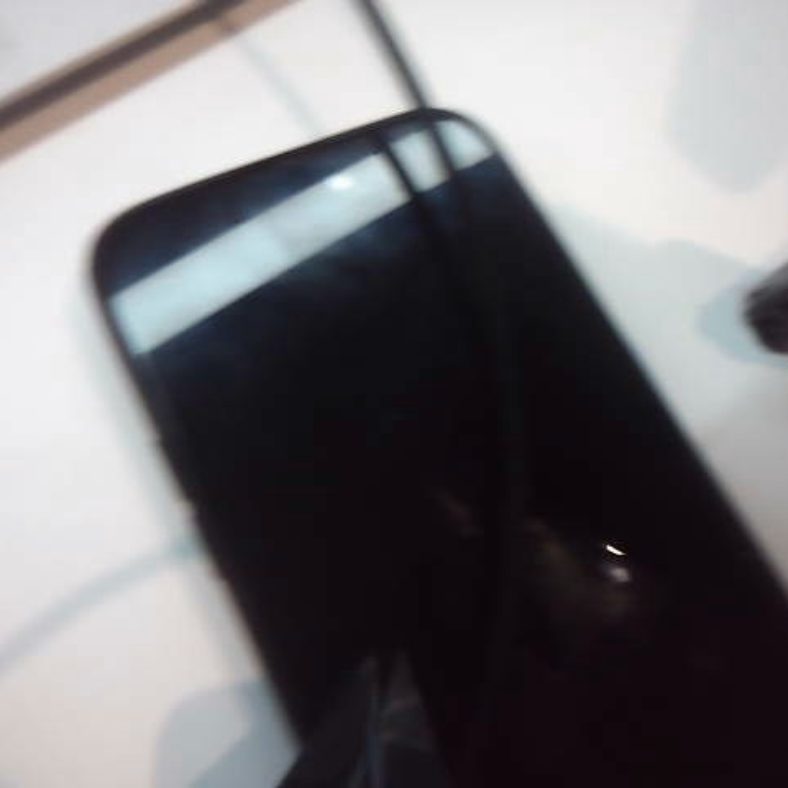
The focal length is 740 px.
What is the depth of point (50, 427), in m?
0.127
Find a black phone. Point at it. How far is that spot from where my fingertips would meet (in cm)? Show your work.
Where the fingertips would meet: pixel (385, 694), depth ≈ 9.5 cm
Black phone: pixel (319, 307), depth ≈ 13.1 cm
Forward = object depth - fingertip depth = 13.1 - 9.5 = 3.6 cm
Right of the fingertips ≈ -1.5 cm
Down from the fingertips ≈ -5.3 cm
Distance = sqrt(forward^2 + right^2 + down^2) = sqrt(3.6^2 + (-1.5)^2 + (-5.3)^2) = 6.6 cm
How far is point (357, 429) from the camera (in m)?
0.124
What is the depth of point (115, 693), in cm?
11.5
